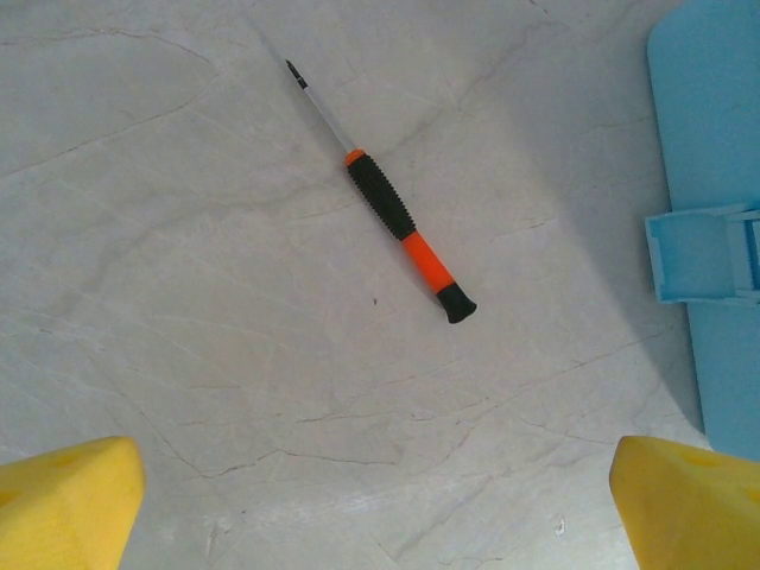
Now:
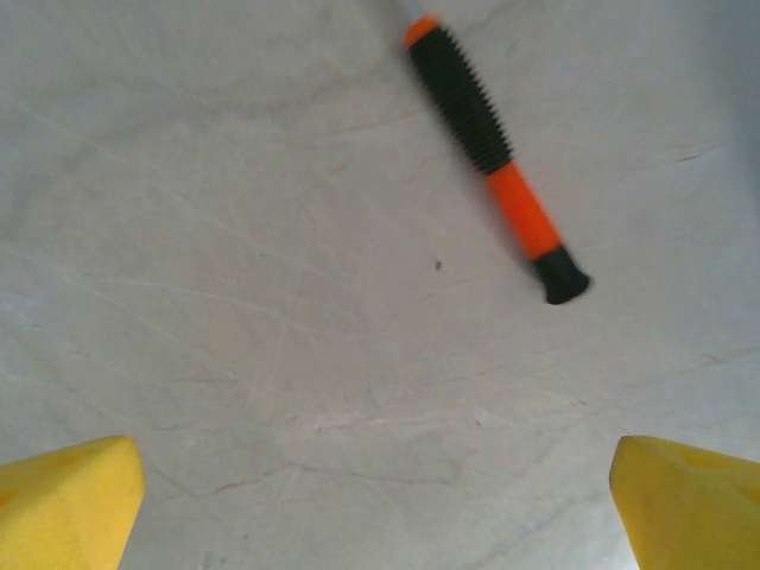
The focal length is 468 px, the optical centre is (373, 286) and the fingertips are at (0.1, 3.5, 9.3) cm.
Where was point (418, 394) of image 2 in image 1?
[367, 394]
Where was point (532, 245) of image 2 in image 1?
[435, 283]
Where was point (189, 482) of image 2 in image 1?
[203, 466]
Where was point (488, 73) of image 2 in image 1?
[398, 178]
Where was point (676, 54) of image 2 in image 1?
[516, 163]
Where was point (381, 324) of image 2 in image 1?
[339, 343]
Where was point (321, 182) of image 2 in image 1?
[295, 249]
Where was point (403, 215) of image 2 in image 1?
[349, 268]
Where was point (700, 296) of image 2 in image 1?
[560, 317]
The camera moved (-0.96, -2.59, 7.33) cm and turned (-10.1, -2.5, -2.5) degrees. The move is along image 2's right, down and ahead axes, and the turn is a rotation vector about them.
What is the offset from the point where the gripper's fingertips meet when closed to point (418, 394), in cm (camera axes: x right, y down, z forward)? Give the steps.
Match in image 1: (367, 394)
Lens distortion: small
Without the rotation = (367, 394) rotated by (10.1, 2.5, 2.5) degrees = (385, 310)
Disparity in y = 310 - 394 = -84 px
Pixels from centre = 310 - 286 = 24 px
Depth = (focal length * move down - pixels from centre * move ahead) / disparity = (468 * (-2.59) - 24 * 7.33) / (-84) = (-1212.12 - 175.92) / (-84) = -1388.04 / (-84) = 16.5 cm
Right of the camera = (x - centre x) * depth / focal length = (418 - 373) * 16.5 / 468 = 1.6 cm
Down from the camera = (y - centre y) * depth / focal length = (394 - 286) * 16.5 / 468 = 3.8 cm
Offset = (right, down, depth) - fingertips = (1.6, 3.8, 16.5) - (0.1, 3.5, 9.3) = (1.5, 0.3, 7.2) cm
Is that point where the fingertips would close? no
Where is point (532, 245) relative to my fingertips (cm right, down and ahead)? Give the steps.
Match in image 1: (435, 283)
Lens distortion: small
Without the rotation = (435, 283) rotated by (10.1, 2.5, 2.5) degrees = (459, 202)
Disparity in x = 459 - 532 = -73 px
Pixels from centre = 459 - 373 = 86 px
Depth = (focal length * move right - pixels from centre * move ahead) / disparity = (468 * (-0.96) - 86 * 7.33) / (-73) = (-449.28 - 630.38) / (-73) = -1079.66 / (-73) = 14.8 cm
Right of the camera = (x - centre x) * depth / focal length = (532 - 373) * 14.8 / 468 = 5.0 cm
Down from the camera = (y - centre y) * depth / focal length = (245 - 286) * 14.8 / 468 = -1.3 cm
Offset = (right, down, depth) - fingertips = (5.0, -1.3, 14.8) - (0.1, 3.5, 9.3) = (4.9, -4.8, 5.5) cm
Is that point where the fingertips would close? no
